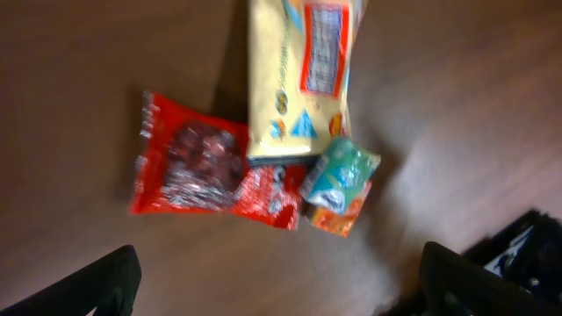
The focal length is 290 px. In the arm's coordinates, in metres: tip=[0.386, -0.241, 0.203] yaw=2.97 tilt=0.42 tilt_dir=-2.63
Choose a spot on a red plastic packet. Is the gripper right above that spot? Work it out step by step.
Red plastic packet: at (191, 163)
Spot straight below the gripper: (216, 156)
Error right in the picture ~ -0.022 m
Error up in the picture ~ -0.005 m
Picture right, in the arm's axes = (cos(yaw), sin(yaw)) = (cos(2.97), sin(2.97)) = (-0.985, 0.171)
Picture up, in the arm's axes = (-sin(yaw), cos(yaw)) = (-0.171, -0.985)
Move = error right * picture right + error up * picture up = -0.022 * (-0.985, 0.171) + (-0.005) * (-0.171, -0.985) = (0.023, 0.001) m
Target = tip + move = (0.386, -0.241) + (0.023, 0.001) = (0.409, -0.240) m
Distance to move = sqrt(0.023**2 + 0.001**2) = 0.023 m
Lined up (within 0.02 m)? 0.023 >= 0.02, so no
